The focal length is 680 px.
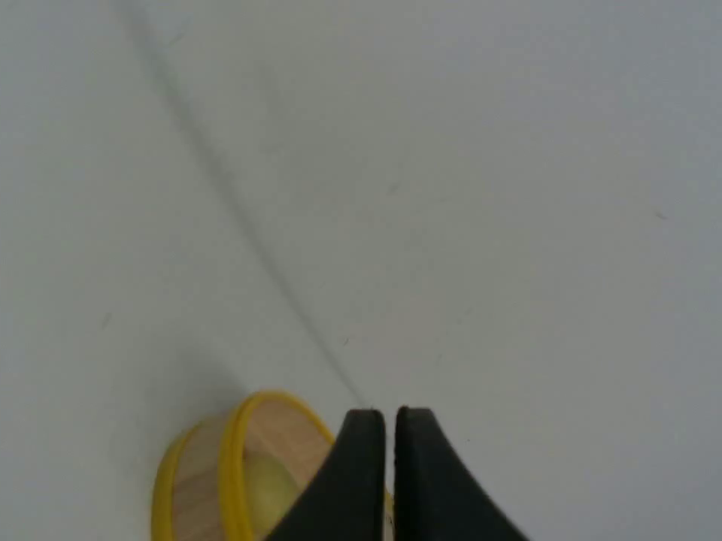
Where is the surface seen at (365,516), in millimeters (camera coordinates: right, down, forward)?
(1, 30, 81)

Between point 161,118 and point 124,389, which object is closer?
point 124,389

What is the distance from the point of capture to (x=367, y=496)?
0.281 feet

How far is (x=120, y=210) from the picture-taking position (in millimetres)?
439

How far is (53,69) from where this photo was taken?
0.425 metres

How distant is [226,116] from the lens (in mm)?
544

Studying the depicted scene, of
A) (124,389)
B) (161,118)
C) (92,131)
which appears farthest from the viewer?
(161,118)

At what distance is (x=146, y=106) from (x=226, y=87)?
0.253ft

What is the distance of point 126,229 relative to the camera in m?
0.440

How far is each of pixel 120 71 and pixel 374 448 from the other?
0.435 meters

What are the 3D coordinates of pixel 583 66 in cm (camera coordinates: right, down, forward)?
(17.3, -15.9, 53.3)

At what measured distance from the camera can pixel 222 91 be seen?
539 millimetres

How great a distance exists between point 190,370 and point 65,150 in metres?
0.156

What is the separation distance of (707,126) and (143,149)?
432mm

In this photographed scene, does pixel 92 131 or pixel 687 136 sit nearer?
pixel 92 131

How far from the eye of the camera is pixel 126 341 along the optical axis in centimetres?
40.4

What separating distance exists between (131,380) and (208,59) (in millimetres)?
266

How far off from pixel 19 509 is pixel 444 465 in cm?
28.0

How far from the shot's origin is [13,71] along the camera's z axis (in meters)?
0.405

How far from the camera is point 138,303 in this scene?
1.393 feet

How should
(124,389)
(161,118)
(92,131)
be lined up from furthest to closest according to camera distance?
(161,118) → (92,131) → (124,389)

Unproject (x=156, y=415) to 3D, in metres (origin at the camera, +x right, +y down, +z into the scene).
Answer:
(-0.121, 0.086, 0.401)
